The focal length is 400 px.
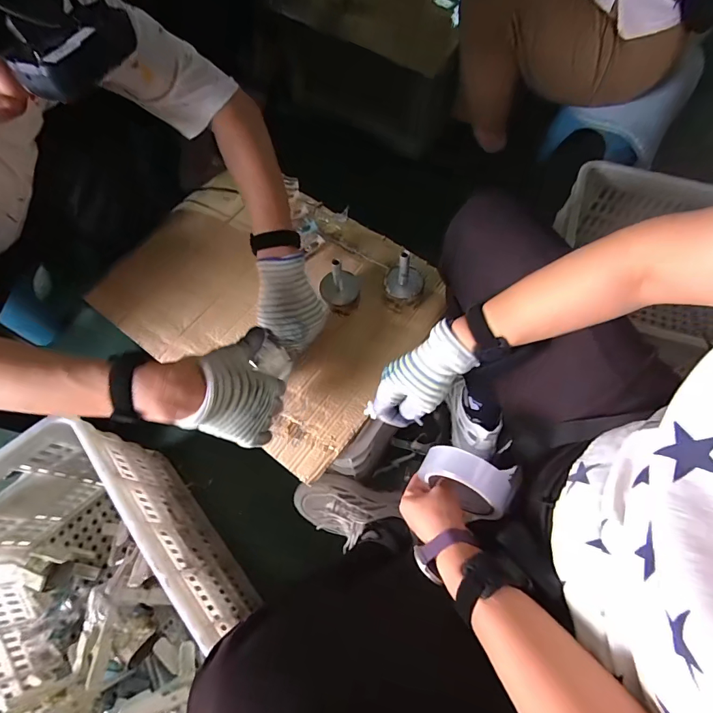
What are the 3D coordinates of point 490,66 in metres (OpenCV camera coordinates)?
(0.358, -0.778, 1.088)

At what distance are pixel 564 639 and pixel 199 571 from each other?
51.0 centimetres

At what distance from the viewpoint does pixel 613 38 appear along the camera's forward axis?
98.7 cm

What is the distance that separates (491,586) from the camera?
1.227ft

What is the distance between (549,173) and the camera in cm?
133.0

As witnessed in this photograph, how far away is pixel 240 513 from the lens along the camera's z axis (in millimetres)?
816

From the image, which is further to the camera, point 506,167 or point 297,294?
point 506,167

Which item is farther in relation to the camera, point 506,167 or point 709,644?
point 506,167

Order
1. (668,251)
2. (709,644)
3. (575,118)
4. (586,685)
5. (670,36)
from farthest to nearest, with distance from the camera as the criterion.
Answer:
(575,118), (670,36), (668,251), (586,685), (709,644)

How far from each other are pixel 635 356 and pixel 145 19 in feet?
2.442

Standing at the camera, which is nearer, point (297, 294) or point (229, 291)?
point (297, 294)

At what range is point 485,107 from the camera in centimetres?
114.7

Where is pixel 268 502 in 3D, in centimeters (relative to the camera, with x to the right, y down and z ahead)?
(-18.2, 30.1, 83.0)

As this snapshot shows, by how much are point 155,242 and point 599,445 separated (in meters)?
0.765

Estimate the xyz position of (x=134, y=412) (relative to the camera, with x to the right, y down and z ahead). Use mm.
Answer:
(-221, 56, 398)

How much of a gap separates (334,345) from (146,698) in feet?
1.709

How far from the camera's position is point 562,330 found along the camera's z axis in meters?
0.431

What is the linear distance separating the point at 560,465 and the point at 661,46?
1199mm

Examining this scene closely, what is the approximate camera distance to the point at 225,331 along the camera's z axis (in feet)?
2.126

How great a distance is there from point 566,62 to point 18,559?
1.784 meters

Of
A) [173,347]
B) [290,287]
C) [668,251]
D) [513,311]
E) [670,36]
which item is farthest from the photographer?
[670,36]

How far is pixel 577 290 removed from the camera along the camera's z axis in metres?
0.397

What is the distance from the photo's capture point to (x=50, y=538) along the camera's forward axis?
2.594 ft
